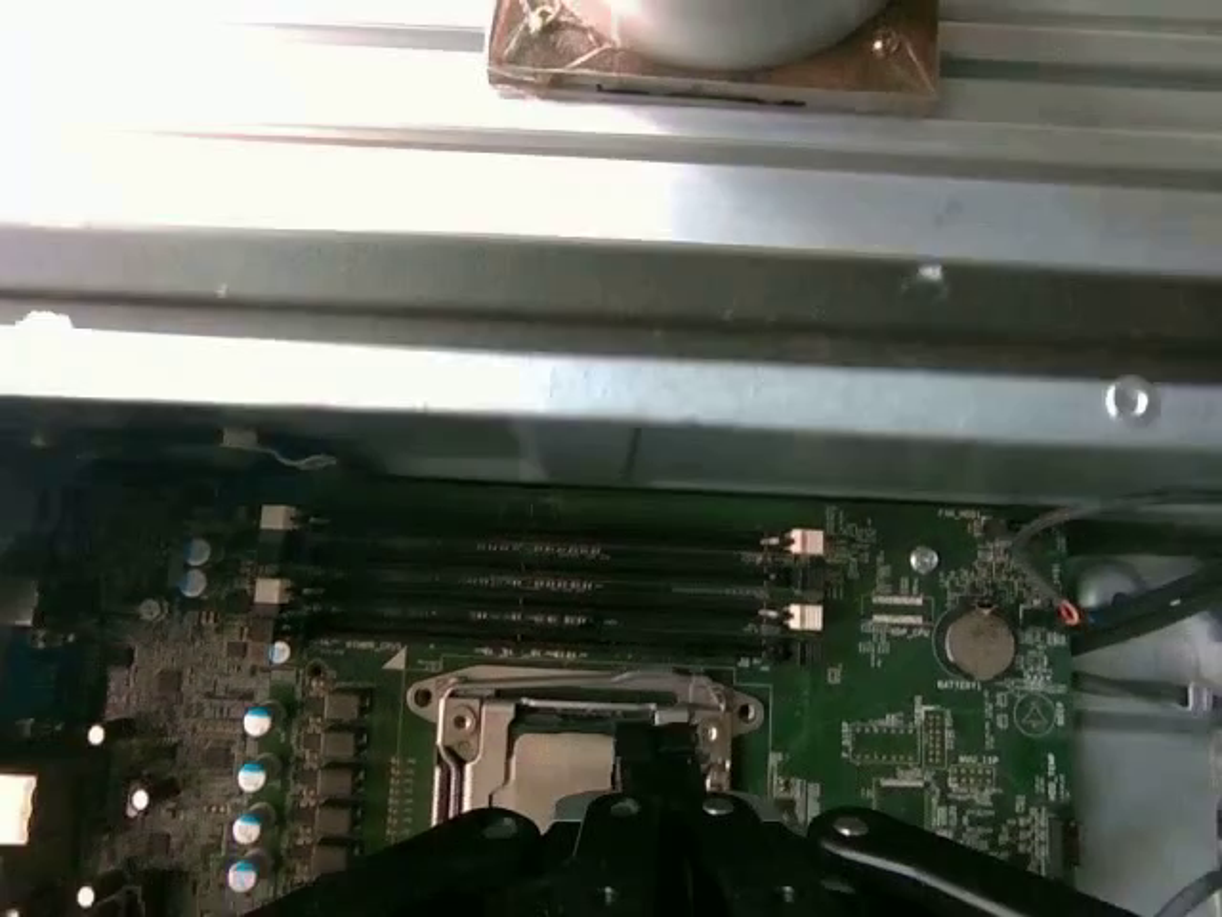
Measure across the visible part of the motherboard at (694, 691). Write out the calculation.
Physical size ≈ 29.1 cm
Edge pixels: (73, 691), (1068, 691)
Size in the image = 1068 − 73 = 995 px
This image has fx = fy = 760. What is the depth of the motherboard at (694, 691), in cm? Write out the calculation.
Distance from the camera = focal length × physical size / size in the image = 760 × 29.1 / 995 = 22.2 cm
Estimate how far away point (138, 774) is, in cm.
21.5
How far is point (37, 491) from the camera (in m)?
0.182
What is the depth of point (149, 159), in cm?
26.6
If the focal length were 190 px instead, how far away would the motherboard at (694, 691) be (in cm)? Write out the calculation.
Distance from the camera = focal length × physical size / size in the image = 190 × 29.1 / 995 = 5.6 cm
